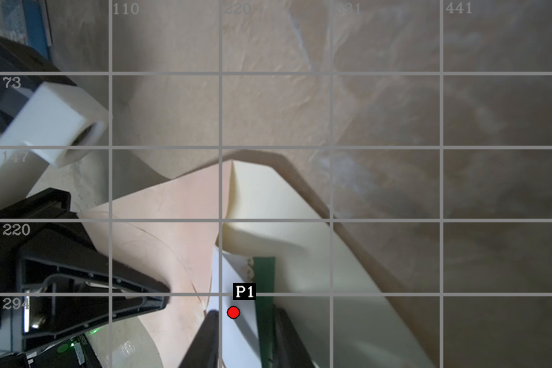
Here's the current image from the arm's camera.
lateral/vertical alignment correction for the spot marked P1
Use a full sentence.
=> Aiming the tool tip at the spot marked P1 without moving forward requires 0.4 centimetres left and 0.2 centimetres up.
